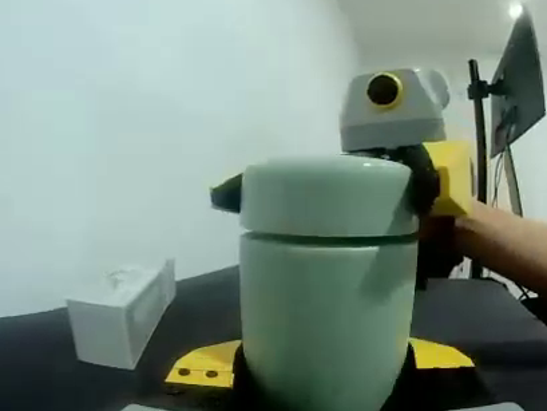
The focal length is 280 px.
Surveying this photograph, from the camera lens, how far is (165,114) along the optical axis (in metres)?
0.544

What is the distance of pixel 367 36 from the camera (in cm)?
203.8

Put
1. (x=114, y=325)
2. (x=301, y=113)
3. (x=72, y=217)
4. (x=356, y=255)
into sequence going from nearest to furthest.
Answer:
(x=356, y=255) < (x=114, y=325) < (x=72, y=217) < (x=301, y=113)

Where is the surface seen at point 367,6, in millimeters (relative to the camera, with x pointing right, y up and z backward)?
(634, 1518, -1656)

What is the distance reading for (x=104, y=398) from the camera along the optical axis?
0.518 feet

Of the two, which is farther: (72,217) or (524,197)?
(524,197)

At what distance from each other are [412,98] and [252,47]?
0.790 m

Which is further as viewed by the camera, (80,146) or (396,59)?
(396,59)

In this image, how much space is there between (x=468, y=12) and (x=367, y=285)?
8.038 feet

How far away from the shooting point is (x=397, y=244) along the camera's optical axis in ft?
0.229

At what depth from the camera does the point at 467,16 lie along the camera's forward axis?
1.437 metres

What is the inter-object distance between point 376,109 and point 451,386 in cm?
16.9

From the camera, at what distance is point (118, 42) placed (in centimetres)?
40.9

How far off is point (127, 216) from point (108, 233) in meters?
0.052

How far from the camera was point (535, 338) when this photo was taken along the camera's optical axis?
20.4cm

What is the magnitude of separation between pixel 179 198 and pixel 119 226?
16.4 cm

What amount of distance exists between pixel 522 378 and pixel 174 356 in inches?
13.57

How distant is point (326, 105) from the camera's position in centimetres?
142.6

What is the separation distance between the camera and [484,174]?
2.318 feet

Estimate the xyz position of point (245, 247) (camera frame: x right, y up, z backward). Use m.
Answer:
(-0.008, -0.012, -0.082)

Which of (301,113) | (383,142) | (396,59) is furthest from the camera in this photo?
(396,59)

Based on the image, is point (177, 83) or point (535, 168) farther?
point (535, 168)

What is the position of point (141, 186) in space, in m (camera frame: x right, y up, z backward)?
(-0.257, 0.038, -0.503)
